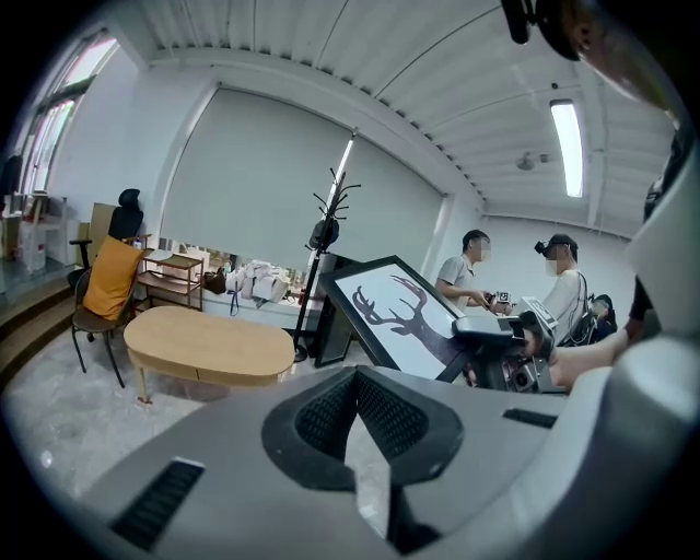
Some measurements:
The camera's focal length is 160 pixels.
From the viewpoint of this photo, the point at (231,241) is 142 centimeters away.
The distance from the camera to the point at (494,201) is 214 centimeters.
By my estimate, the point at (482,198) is 223 centimeters from the camera.
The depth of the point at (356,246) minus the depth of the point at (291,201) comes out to 37 centimeters.
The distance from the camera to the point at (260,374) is 64 centimeters.
